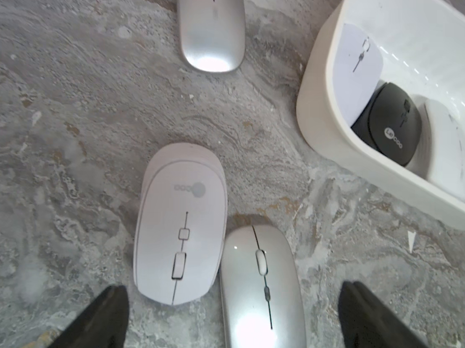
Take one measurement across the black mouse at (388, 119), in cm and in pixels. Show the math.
Actual size ≈ 5.5 cm
Edges: (368, 106), (419, 139)
Apparent size = sqrt((419 - 368)^2 + (139 - 106)^2) = 61 px
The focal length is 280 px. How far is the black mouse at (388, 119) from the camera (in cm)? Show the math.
Depth = focal length * actual size / apparent size = 280 * 5.5 / 61 = 25.2 cm
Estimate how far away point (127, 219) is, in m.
0.193
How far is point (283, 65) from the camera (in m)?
0.261
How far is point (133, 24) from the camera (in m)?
0.226
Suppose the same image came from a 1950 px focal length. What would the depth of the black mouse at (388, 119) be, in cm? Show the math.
Depth = focal length * actual size / apparent size = 1950 * 5.5 / 61 = 175.8 cm
